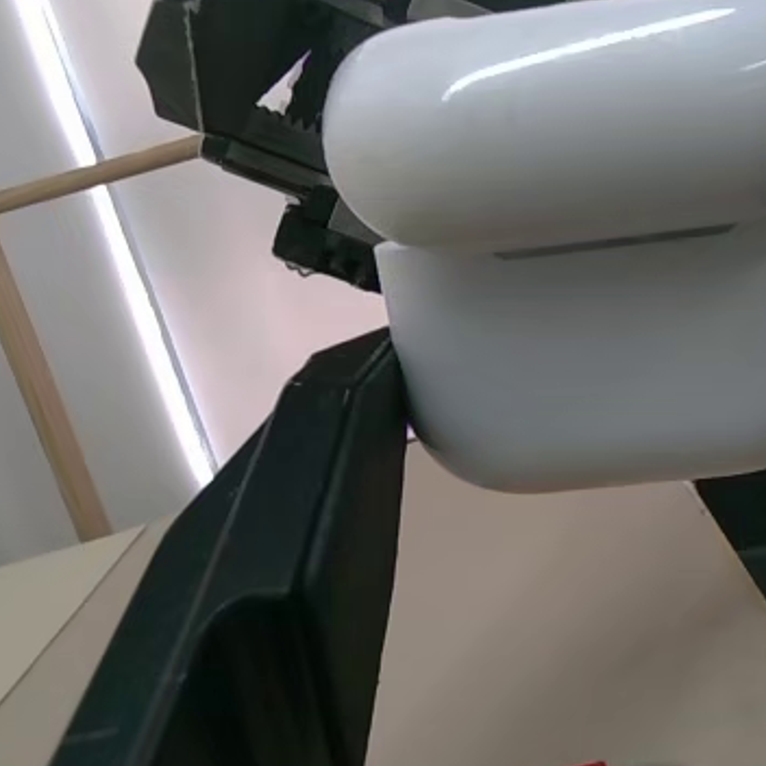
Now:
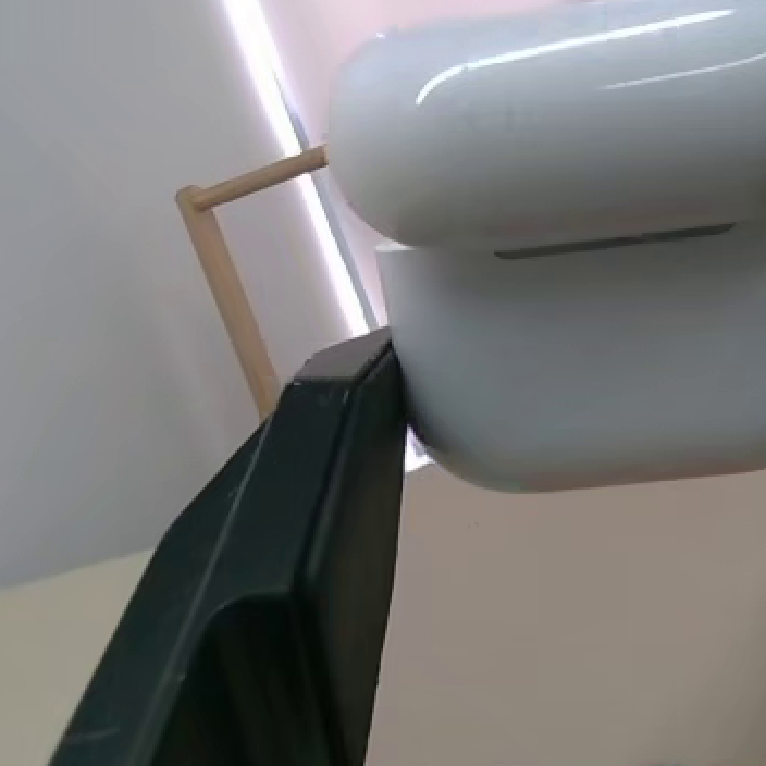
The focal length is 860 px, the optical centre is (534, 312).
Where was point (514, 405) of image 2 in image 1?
moved
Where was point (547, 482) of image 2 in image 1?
on the gripper
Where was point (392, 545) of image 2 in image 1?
on the gripper
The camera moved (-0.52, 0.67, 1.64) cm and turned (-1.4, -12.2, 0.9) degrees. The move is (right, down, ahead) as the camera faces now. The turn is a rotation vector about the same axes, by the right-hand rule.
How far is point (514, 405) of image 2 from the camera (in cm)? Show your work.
Same point in image 1: it moved, so can't triangulate
Depth by eye ≈ 8.8 cm
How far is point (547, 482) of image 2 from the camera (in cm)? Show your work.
Same point in image 1: it moves with the camera, so can't triangulate
Depth by eye ≈ 9.1 cm
